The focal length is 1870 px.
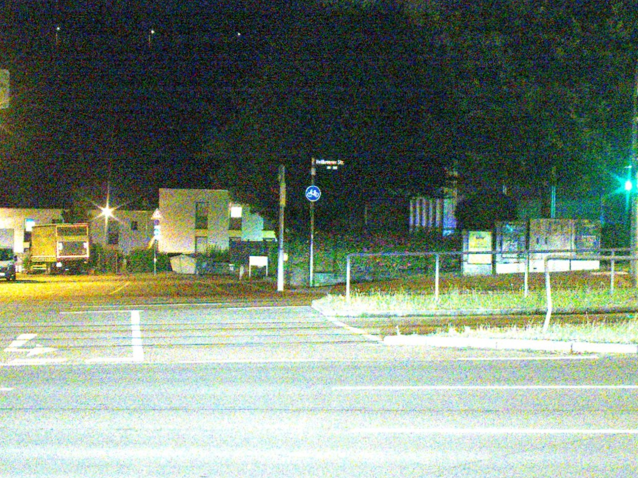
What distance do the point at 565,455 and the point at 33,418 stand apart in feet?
14.4

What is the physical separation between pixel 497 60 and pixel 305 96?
876 cm

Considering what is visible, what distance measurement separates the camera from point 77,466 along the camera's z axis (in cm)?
1202

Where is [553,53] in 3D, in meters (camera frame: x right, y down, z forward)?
(6.18, -4.86, 49.52)

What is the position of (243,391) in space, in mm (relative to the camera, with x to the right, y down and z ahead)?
(-684, 1384, 16972)

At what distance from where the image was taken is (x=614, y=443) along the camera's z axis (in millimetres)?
13525

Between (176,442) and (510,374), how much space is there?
5.88 m

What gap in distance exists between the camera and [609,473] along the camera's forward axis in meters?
12.0

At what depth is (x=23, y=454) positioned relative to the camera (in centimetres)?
1261

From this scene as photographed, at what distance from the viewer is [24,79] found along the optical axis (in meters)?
49.6

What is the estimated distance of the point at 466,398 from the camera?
16380mm

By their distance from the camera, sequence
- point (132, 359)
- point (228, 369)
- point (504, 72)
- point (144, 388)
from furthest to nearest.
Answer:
1. point (504, 72)
2. point (132, 359)
3. point (228, 369)
4. point (144, 388)

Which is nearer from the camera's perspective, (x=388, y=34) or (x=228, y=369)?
(x=228, y=369)

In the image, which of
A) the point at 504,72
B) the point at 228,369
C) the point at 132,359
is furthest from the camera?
the point at 504,72

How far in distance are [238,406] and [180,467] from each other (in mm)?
3665

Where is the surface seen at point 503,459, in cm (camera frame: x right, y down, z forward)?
(124, 148, 1262)

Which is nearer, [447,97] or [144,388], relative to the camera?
[144,388]

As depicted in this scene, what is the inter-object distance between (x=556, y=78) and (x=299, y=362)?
29.9 metres

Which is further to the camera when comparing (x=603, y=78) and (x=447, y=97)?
(x=447, y=97)

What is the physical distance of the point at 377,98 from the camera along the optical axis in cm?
5491

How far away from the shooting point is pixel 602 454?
1296cm

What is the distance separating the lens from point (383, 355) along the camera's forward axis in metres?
20.9

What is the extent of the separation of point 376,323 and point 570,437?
46.8 ft
